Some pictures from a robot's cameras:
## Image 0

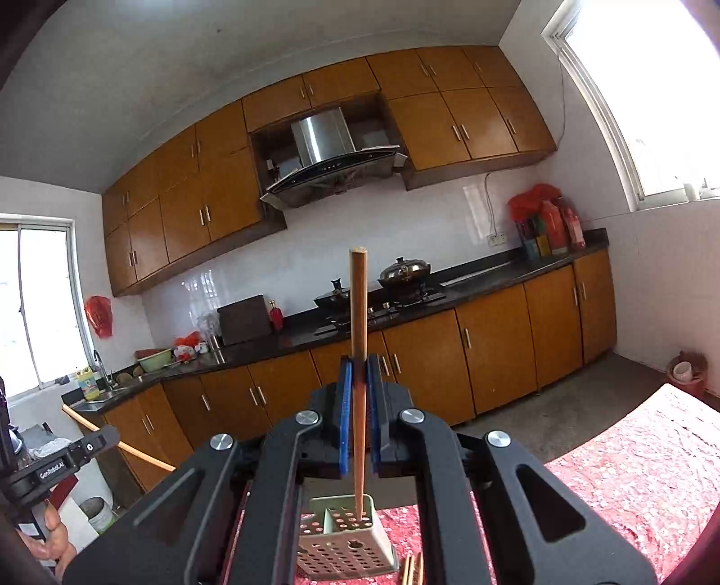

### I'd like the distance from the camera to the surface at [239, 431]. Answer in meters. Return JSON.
{"result_m": 1.47}

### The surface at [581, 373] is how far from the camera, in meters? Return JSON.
{"result_m": 1.33}

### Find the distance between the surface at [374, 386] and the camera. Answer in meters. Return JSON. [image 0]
{"result_m": 0.10}

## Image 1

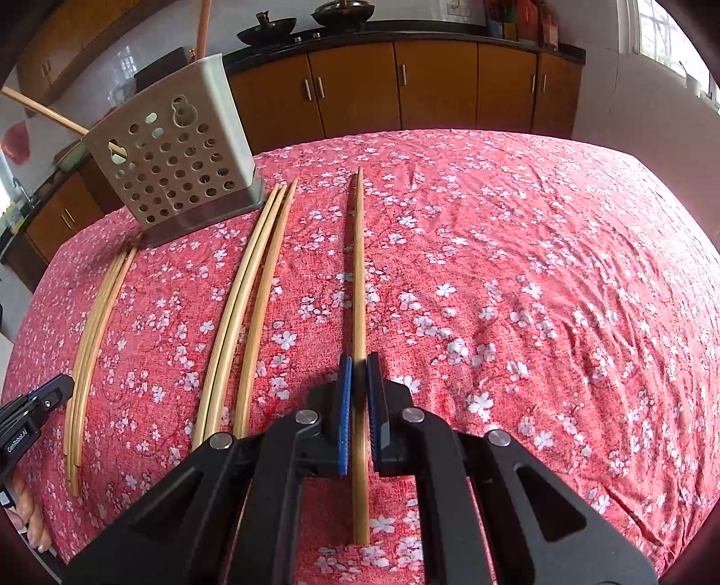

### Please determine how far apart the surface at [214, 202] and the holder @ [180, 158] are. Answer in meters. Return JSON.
{"result_m": 0.06}

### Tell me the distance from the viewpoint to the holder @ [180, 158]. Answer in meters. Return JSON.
{"result_m": 0.17}

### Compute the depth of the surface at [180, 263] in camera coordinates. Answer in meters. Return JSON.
{"result_m": 0.20}

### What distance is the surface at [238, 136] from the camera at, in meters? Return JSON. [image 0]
{"result_m": 1.52}

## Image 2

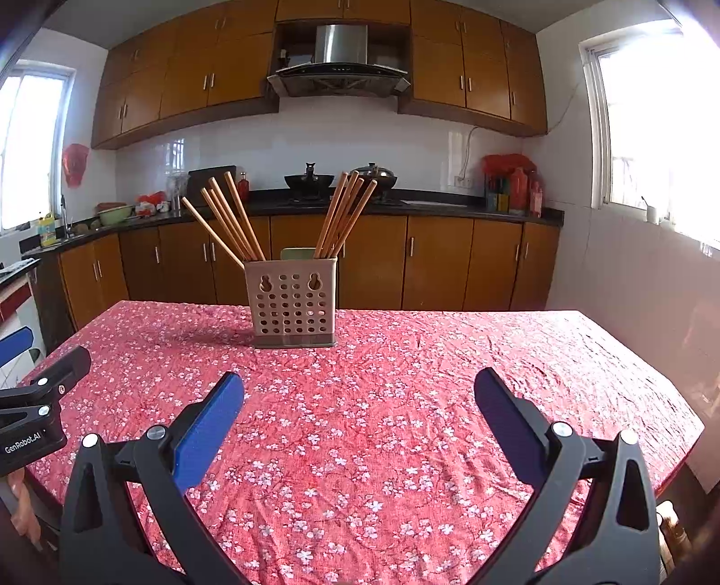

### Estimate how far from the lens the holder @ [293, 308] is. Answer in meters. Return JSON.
{"result_m": 0.40}

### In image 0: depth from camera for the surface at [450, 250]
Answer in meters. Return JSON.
{"result_m": 1.86}

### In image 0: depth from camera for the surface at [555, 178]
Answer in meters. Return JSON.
{"result_m": 1.57}

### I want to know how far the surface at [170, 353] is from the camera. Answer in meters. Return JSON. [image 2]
{"result_m": 0.37}

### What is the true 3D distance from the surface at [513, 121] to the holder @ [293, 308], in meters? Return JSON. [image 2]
{"result_m": 2.05}

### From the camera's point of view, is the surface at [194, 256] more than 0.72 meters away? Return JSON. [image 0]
{"result": true}

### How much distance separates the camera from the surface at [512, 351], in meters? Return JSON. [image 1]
{"result_m": 0.12}

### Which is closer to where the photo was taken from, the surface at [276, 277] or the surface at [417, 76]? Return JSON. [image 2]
{"result": "surface at [276, 277]"}

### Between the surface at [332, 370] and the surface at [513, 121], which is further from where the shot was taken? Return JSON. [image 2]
{"result": "surface at [513, 121]"}

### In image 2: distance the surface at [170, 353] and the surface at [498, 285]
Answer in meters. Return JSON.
{"result_m": 1.82}

